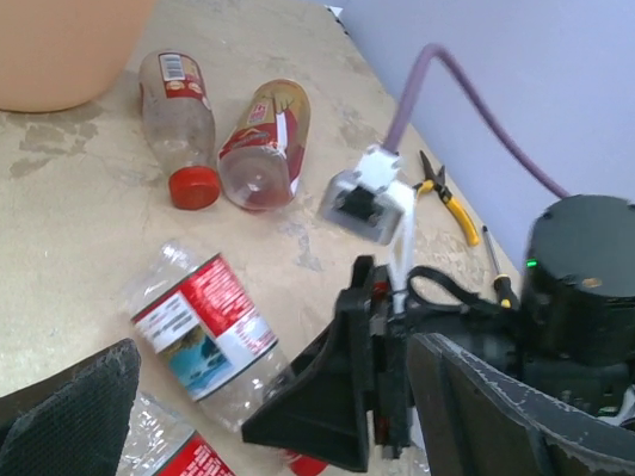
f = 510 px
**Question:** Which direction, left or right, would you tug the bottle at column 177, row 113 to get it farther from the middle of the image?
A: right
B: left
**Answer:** B

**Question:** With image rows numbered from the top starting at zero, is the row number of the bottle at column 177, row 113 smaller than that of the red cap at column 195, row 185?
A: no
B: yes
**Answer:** B

